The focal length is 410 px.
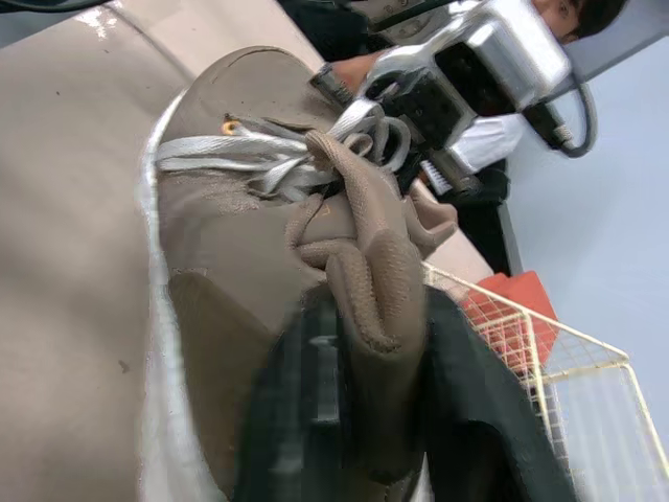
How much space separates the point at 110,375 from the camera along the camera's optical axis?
0.789 ft

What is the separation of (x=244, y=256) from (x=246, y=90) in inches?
5.41

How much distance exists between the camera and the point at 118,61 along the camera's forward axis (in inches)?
13.36

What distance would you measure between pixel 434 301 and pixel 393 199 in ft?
0.123

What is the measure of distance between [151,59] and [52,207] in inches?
7.48

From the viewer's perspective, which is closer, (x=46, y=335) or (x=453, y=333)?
(x=453, y=333)

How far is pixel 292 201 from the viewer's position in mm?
161

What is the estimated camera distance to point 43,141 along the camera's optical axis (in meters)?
0.264

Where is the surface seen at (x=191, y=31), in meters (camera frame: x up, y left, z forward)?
(0.239, 0.152, 0.430)

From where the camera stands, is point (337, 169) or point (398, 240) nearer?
point (398, 240)

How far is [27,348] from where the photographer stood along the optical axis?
21.6cm

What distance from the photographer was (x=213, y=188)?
0.154m

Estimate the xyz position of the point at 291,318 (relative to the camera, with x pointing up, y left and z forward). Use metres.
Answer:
(-0.014, 0.010, 0.091)

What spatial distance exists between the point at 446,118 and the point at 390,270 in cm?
16.6

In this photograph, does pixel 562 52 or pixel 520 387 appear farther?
pixel 562 52

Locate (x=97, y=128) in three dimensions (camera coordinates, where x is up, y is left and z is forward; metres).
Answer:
(0.094, 0.175, 0.298)

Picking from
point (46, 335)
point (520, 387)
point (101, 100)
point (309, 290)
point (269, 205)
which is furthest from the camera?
point (101, 100)

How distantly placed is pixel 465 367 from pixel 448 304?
0.049ft

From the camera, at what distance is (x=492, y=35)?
167mm

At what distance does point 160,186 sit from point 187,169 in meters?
0.013

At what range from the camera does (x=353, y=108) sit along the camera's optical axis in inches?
7.23

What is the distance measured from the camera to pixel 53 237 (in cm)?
24.6

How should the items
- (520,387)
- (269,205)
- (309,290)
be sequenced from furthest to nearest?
(269,205)
(309,290)
(520,387)
